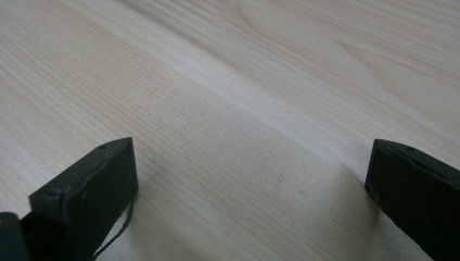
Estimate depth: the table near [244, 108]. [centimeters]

11.6 cm

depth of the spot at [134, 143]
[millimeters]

106 mm

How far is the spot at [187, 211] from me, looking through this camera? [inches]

3.7 in

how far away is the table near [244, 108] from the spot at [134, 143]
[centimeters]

5.4 cm

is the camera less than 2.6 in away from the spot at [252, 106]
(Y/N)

N

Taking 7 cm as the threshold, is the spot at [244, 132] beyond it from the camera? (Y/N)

Y

